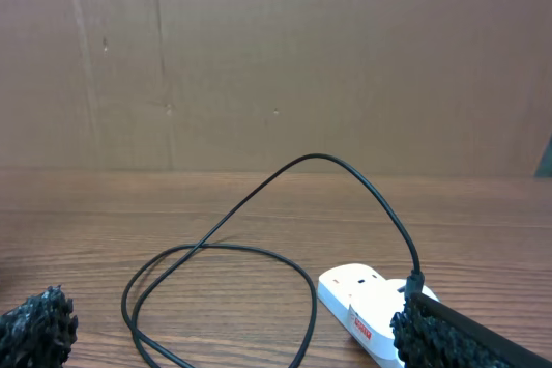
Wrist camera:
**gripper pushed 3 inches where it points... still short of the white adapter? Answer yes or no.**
Yes.

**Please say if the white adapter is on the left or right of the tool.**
right

